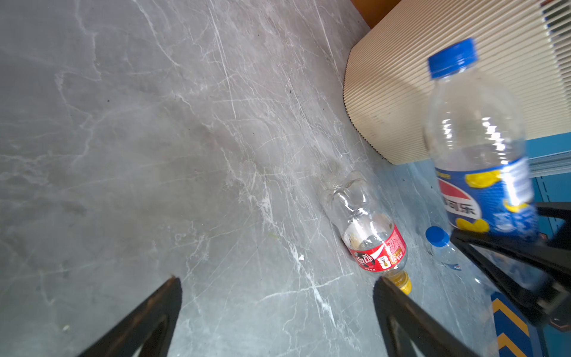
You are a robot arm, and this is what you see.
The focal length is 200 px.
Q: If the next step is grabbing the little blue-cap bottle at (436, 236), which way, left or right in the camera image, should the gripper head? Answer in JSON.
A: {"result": "right"}
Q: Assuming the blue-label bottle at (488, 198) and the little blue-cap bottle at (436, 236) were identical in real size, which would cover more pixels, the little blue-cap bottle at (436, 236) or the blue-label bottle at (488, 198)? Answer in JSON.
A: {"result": "the blue-label bottle"}
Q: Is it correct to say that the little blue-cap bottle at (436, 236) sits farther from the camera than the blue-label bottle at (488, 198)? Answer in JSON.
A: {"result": "yes"}
